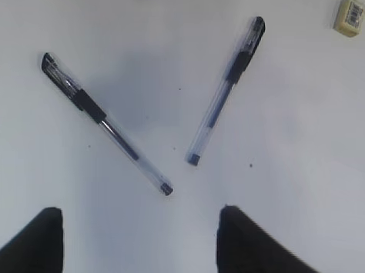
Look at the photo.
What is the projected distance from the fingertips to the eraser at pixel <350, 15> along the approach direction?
Roughly 278mm ahead of the tips.
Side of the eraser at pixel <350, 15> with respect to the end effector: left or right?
Right, as far as I can tell.
